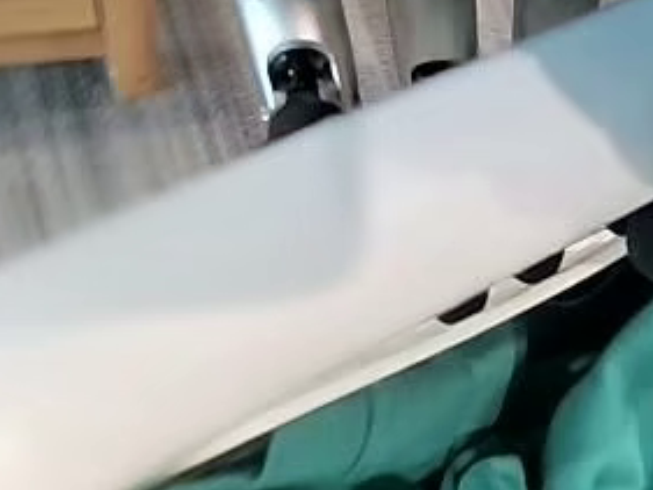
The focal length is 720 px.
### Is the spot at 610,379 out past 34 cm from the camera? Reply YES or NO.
NO.

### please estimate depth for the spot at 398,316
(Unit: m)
About 0.091 m from the camera.

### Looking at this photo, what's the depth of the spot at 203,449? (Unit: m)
Estimated at 0.098 m.

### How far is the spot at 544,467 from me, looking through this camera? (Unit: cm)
The spot at 544,467 sits about 15.5 cm away.

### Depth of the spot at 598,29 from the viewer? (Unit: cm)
Estimated at 8.7 cm.

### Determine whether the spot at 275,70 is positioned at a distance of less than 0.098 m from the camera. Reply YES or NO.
NO.

